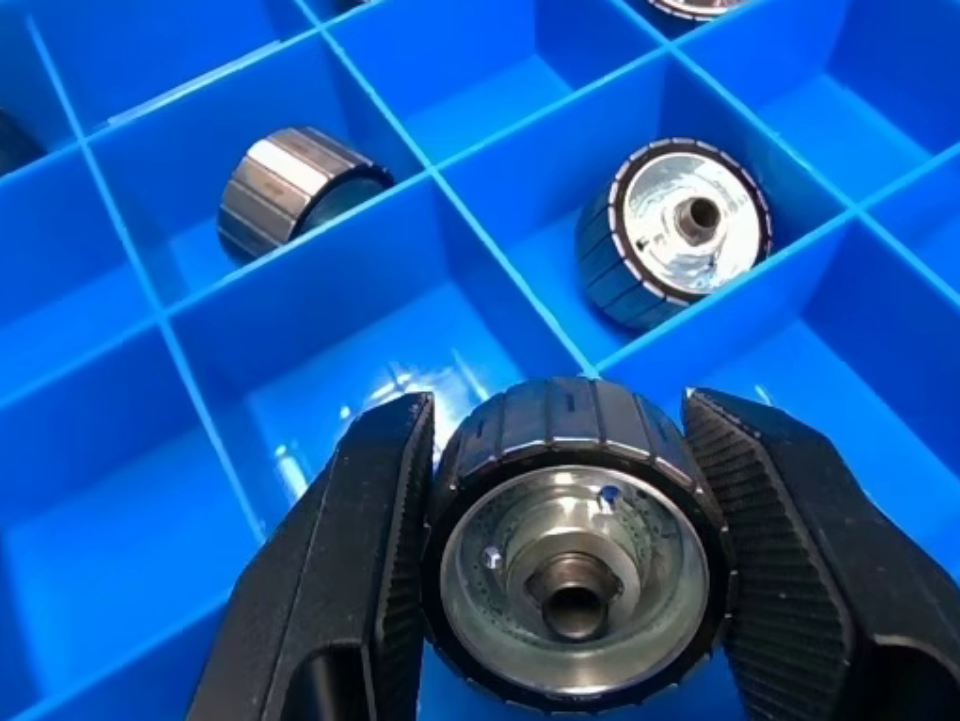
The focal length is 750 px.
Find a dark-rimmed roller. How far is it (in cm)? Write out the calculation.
Location: (569, 567)
Edge pixels: (578, 381), (578, 712)
Apparent size = 712 − 381 = 331 px
Physical size ≈ 3.6 cm
Depth = focal length × physical size / apparent size = 750 × 3.6 / 331 = 8.2 cm
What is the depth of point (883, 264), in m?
0.13
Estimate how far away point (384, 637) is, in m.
0.06
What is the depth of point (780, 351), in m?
0.15
